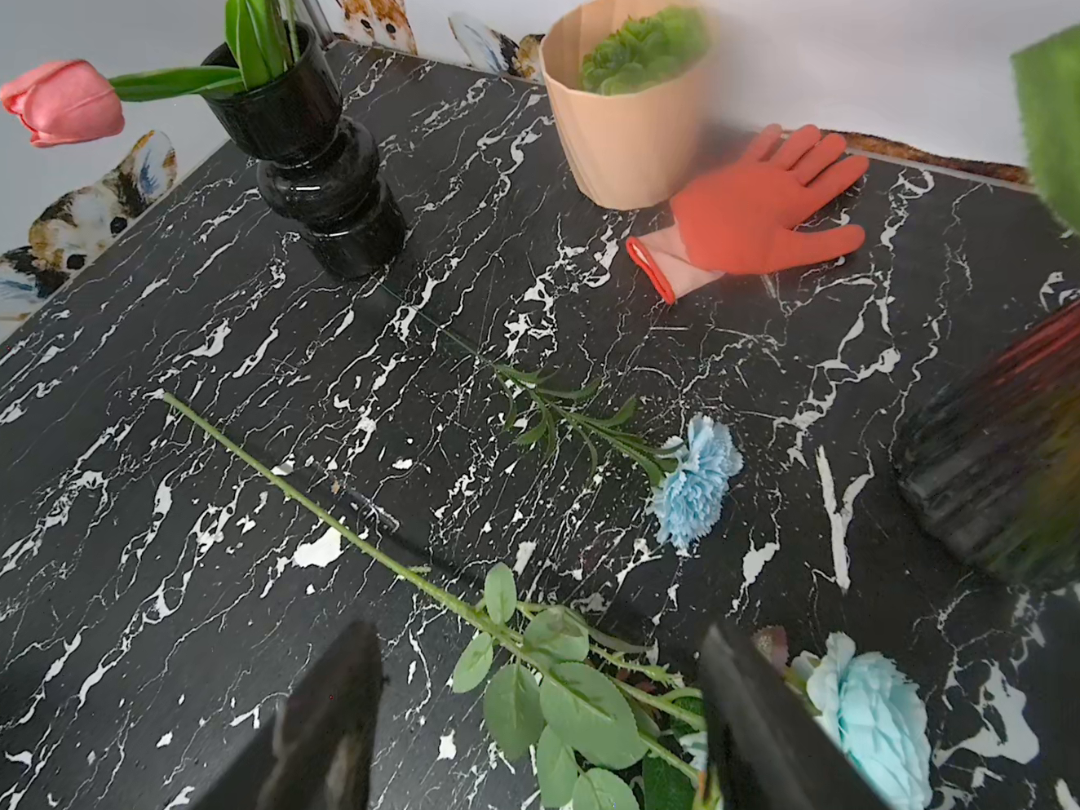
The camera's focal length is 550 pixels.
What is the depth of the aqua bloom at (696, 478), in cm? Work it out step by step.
True size ≈ 7.0 cm
Edge pixels: (667, 542), (721, 424)
Size in pixels = √((721 - 667)² + (542 - 424)²) = 130 px
Distance from the camera = focal length × true size / size in pixels = 550 × 7.0 / 130 = 29.6 cm
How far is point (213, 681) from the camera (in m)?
0.351
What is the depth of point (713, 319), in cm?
41.9
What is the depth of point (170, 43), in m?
0.664
